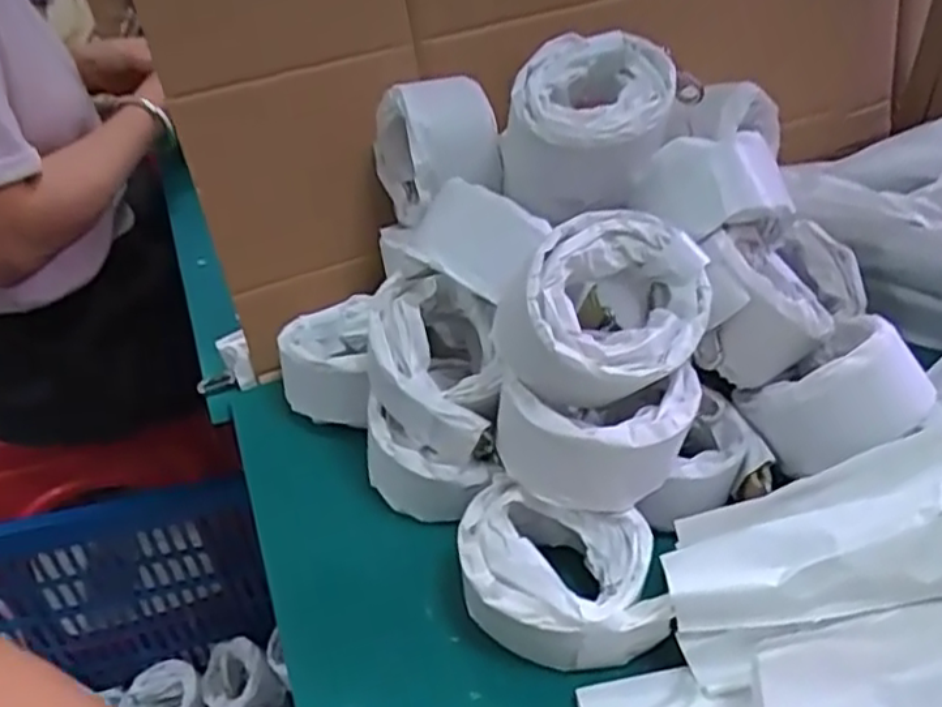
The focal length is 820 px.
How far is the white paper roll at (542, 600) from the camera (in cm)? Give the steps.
Opposite edges: (464, 600), (671, 601)
Actual size: about 10.3 cm
Apparent size = sqrt((671 - 464)^2 + (601 - 600)^2) = 207 px
Depth = focal length * actual size / apparent size = 820 * 10.3 / 207 = 40.8 cm
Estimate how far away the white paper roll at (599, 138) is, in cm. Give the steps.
Opposite edges: (567, 33), (565, 220)
Actual size: about 10.5 cm
Apparent size = sqrt((567 - 565)^2 + (220 - 33)^2) = 187 px
Depth = focal length * actual size / apparent size = 820 * 10.5 / 187 = 46.0 cm
